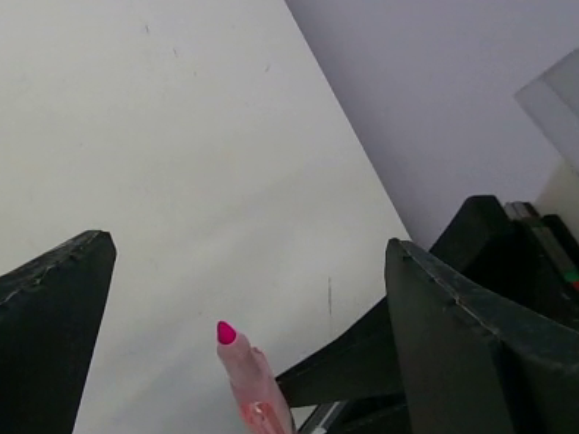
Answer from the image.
which is deeper pixel [308, 326] or pixel [368, 252]
Pixel [368, 252]
From pixel [280, 59], how far is pixel [308, 326] in centimeters?
Approximately 34.1 centimeters
Which is the far one, pixel [280, 59] or pixel [179, 358]?
Pixel [280, 59]
what is the distance from camera to pixel [320, 239] minus the distance to pixel [548, 299]
Give it in centimeters.
Approximately 46.3 centimeters
Estimate the true distance between pixel [320, 239] and pixel [563, 248]. Give it in centimeters.
Approximately 45.8 centimeters
